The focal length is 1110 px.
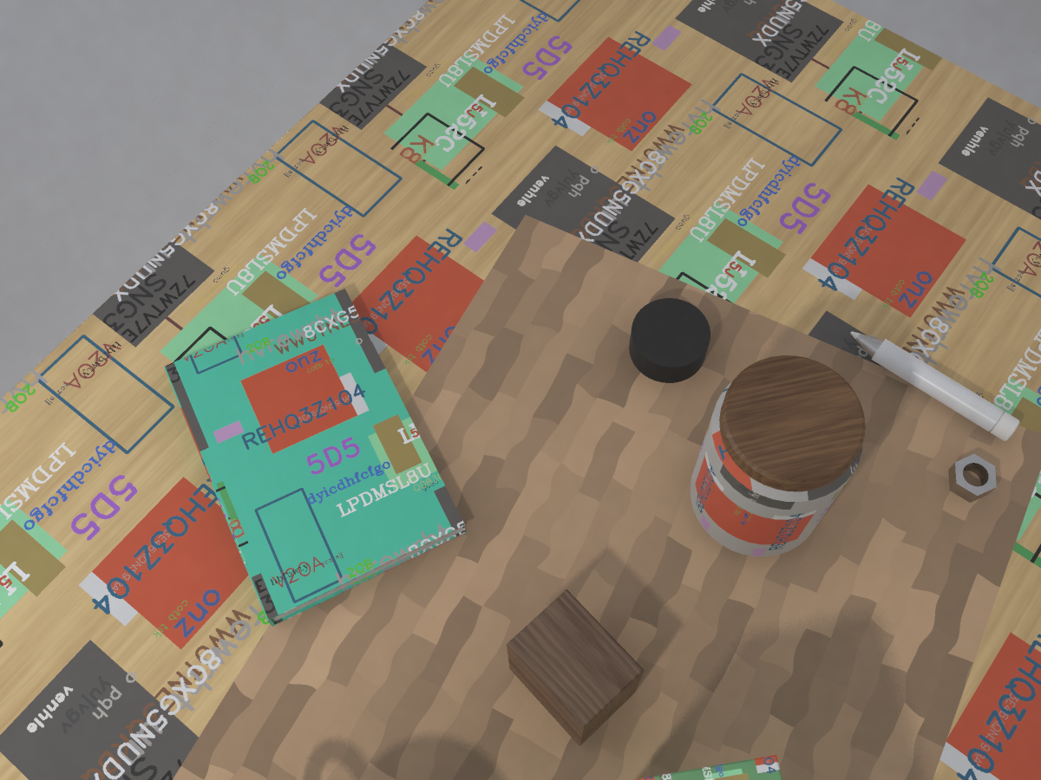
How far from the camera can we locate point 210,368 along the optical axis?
765mm

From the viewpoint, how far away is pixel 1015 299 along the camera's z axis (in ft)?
2.606

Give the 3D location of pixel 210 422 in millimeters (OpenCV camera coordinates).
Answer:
(-210, 22, 747)

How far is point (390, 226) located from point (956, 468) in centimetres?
43.4

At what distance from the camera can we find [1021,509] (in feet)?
2.382

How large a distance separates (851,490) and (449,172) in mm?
379

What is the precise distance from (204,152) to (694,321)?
4.605 feet

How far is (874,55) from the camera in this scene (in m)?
0.895

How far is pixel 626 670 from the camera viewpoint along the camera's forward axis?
616 mm

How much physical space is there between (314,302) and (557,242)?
0.184m

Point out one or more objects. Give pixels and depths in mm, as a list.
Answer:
- cap [669,340]: 757 mm
- book [312,456]: 735 mm

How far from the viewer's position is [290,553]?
70.6 cm

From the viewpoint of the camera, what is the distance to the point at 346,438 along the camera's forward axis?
2.428 feet

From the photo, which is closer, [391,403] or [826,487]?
[826,487]

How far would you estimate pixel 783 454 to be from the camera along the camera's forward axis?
1.990 feet

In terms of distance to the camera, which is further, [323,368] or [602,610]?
[323,368]

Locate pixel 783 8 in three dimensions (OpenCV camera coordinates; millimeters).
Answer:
(219, -317, 918)
